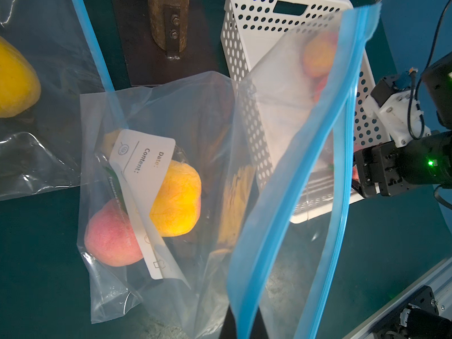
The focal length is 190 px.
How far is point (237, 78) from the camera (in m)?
0.29
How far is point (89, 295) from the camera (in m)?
0.23
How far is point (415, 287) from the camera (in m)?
0.43
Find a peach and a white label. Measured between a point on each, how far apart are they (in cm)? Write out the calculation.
Peach: at (111, 244), depth ≈ 20.2 cm
White label: at (139, 159), depth ≈ 18.5 cm
Offset across the image ≈ 9.1 cm
Depth offset = 20.2 - 18.5 = 1.7 cm
Straight-line distance = sqrt(offset across the image^2 + depth offset^2) = sqrt(9.1^2 + 1.7^2) = 9.3 cm
